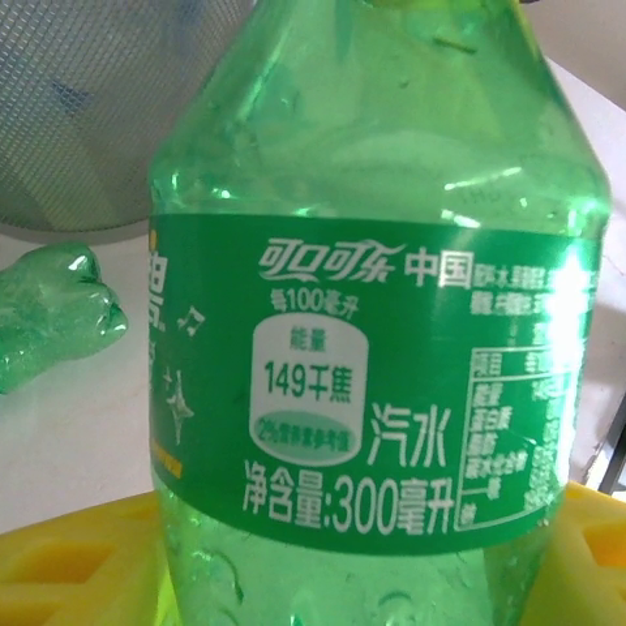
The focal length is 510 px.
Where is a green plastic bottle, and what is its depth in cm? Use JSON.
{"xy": [365, 314], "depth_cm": 5.1}
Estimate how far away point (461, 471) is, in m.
0.054
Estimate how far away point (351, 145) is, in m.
0.052
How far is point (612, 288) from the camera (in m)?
0.413
